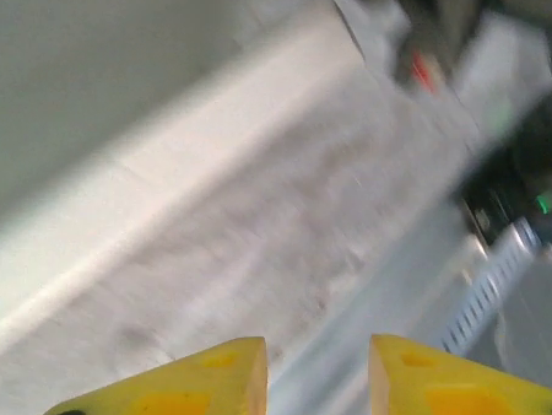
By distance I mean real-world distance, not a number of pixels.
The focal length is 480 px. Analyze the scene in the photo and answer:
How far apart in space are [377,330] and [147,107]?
9.31 inches

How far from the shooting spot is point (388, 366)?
0.248 feet

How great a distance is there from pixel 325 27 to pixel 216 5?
14.5 cm

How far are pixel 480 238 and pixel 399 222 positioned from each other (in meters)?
0.100

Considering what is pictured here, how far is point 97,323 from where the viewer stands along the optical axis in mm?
276

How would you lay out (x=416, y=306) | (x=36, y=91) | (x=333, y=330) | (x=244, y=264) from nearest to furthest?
(x=36, y=91)
(x=244, y=264)
(x=333, y=330)
(x=416, y=306)

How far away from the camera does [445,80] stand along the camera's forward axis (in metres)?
0.154

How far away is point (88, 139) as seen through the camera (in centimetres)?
27.2

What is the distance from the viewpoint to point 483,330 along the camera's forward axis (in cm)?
44.0

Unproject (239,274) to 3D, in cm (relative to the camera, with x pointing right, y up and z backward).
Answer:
(-2.3, -4.3, -31.8)

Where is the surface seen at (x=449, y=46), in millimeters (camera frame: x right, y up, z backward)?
(52, 48, -138)

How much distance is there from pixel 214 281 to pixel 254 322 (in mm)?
41

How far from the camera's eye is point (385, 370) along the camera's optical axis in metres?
0.075

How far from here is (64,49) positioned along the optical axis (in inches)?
10.44

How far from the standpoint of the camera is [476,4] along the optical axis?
13.0 centimetres

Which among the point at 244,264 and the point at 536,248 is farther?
the point at 536,248

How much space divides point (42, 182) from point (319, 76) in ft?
0.533

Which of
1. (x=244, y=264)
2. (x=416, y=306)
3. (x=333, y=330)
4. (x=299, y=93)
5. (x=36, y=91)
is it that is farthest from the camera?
(x=416, y=306)

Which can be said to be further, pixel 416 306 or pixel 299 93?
pixel 416 306

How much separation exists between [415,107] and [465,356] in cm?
22.7

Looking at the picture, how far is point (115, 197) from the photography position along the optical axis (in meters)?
0.156

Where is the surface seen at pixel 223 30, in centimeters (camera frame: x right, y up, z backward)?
(-3.4, 11.6, -31.1)

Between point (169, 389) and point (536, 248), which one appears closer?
point (169, 389)
